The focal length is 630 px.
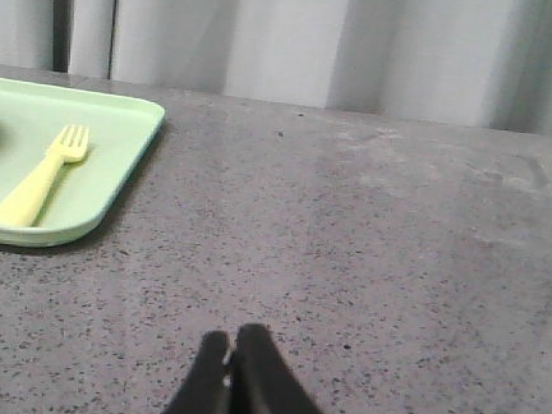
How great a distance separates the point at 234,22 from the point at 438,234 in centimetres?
34.1

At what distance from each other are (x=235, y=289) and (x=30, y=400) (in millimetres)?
115

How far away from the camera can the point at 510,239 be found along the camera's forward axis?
16.32 inches

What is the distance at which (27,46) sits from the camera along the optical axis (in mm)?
641

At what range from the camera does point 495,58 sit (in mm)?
644

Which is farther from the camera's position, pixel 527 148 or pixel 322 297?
pixel 527 148

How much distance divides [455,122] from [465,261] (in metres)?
0.329

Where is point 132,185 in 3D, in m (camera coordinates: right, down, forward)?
(-0.094, -0.014, 0.405)

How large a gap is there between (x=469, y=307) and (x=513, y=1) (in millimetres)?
402

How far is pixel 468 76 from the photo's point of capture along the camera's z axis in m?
0.654

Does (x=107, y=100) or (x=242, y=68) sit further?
(x=242, y=68)

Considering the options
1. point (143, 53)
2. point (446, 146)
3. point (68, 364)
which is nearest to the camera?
point (68, 364)

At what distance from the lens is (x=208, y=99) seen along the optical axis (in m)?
0.627

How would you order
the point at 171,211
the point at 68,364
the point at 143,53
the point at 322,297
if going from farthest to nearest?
the point at 143,53 → the point at 171,211 → the point at 322,297 → the point at 68,364

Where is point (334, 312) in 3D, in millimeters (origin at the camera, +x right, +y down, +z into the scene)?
(28, 50, 303)

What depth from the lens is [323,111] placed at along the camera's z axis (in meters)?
0.642

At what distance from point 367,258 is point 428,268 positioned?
1.34 inches

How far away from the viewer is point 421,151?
563 mm

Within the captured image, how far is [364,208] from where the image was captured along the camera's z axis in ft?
1.397

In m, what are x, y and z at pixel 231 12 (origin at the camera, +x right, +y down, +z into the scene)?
(-0.045, -0.196, 0.632)

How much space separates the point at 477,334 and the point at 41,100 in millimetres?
407

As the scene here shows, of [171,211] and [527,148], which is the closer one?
[171,211]

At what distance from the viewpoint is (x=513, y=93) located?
0.671 metres
